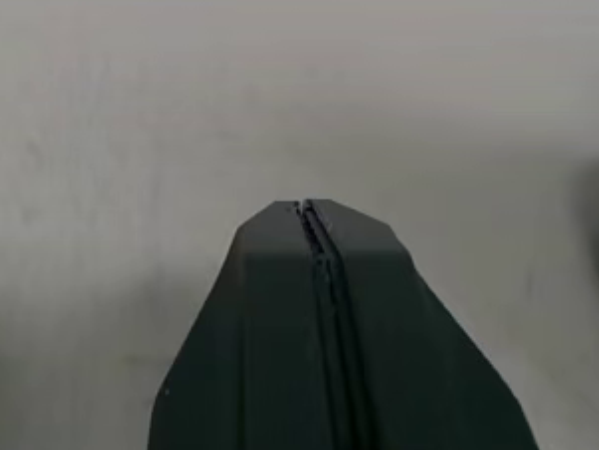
depth of the surface at (108, 86) (centimetres) = 18.5
closer: the surface at (321, 391) or the surface at (110, 164) = surface at (321, 391)
estimated depth of the surface at (50, 325) (centimetres) = 13.5
distant one of the surface at (598, 245), the surface at (34, 220) = surface at (598, 245)
the surface at (359, 413) ↔ the surface at (110, 164) distance (centimetres) = 11.7
sensor-to-surface at (359, 413) distance (centimetres) = 6.3
